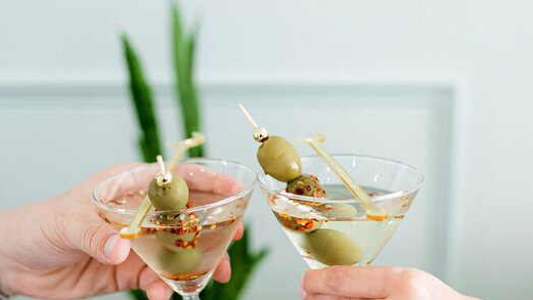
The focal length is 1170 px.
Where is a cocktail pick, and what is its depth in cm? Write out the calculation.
Location: (169, 167)
Endpoints: (124, 238), (195, 131)
Size in pixels = sqrt((195 - 124)^2 + (238 - 131)^2) = 128 px
True size ≈ 6.9 cm
Depth = focal length * true size / size in pixels = 1170 * 6.9 / 128 = 63.1 cm
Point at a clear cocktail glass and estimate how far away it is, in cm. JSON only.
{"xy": [342, 246], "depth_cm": 65.5}
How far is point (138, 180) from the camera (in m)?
0.71
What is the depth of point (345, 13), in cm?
103.1
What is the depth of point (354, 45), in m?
1.04
